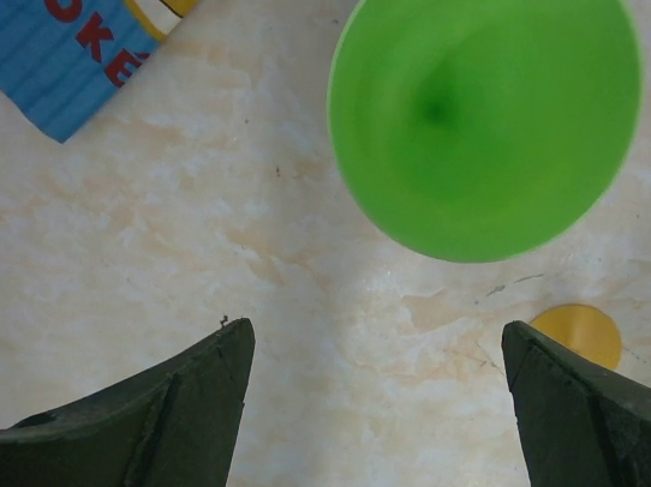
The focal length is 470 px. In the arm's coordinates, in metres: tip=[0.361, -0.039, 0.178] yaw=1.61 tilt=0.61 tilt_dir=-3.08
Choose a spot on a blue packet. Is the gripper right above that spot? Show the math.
Blue packet: pixel (82, 44)
Spot straight below the gripper: (386, 238)
Offset right in the image ≈ -0.165 m
Offset up in the image ≈ 0.115 m
Image right, in the arm's axes = (cos(yaw), sin(yaw)) = (cos(1.61), sin(1.61)) = (-0.039, 0.999)
Image up, in the arm's axes = (-sin(yaw), cos(yaw)) = (-0.999, -0.039)
Move = offset right * image right + offset up * image up = -0.165 * (-0.039, 0.999) + 0.115 * (-0.999, -0.039) = (-0.108, -0.169) m
New position = tip + move = (0.361, -0.039) + (-0.108, -0.169) = (0.253, -0.208) m
Distance to move = sqrt((-0.108)^2 + (-0.169)^2) = 0.201 m
Lined up (within 0.02 m)? 0.201 >= 0.02, so no
